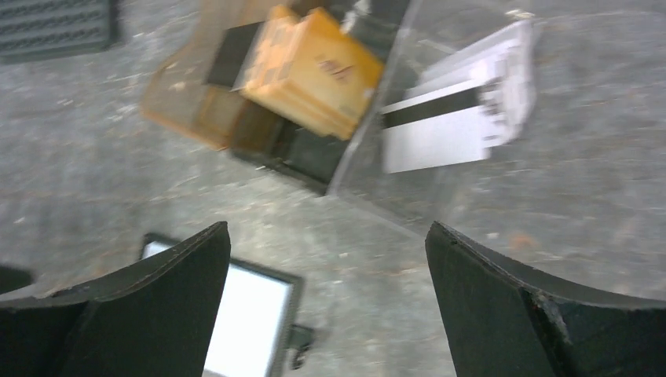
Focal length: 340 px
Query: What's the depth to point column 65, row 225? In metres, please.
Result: roughly 0.340 m
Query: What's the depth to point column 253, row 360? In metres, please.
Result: roughly 0.294 m
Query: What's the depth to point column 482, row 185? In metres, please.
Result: roughly 0.276 m
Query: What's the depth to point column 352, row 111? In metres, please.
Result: roughly 0.273 m
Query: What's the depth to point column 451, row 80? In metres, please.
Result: roughly 0.244 m
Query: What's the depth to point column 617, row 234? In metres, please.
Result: roughly 0.259 m
